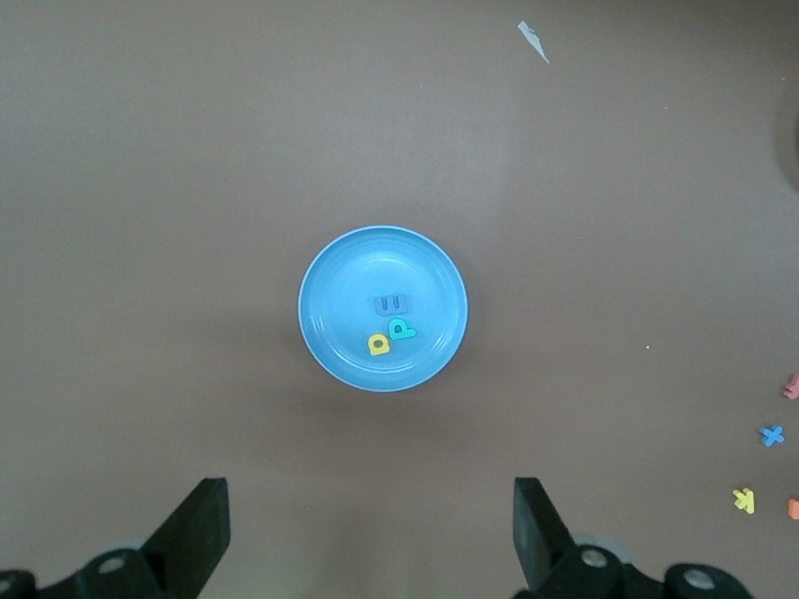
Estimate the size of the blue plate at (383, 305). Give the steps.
True size ≈ 19.8 cm
Edge pixels: (299, 308), (467, 308)
Size in the image = 467 - 299 = 168 px
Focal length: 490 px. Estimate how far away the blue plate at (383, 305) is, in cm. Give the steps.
Depth = focal length · true size / size in the image = 490 · 19.8 / 168 = 57.8 cm
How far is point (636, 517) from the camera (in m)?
0.641
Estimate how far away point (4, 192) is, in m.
0.565
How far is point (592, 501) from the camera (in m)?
0.636
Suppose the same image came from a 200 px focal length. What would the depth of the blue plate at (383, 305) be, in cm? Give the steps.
Depth = focal length · true size / size in the image = 200 · 19.8 / 168 = 23.6 cm
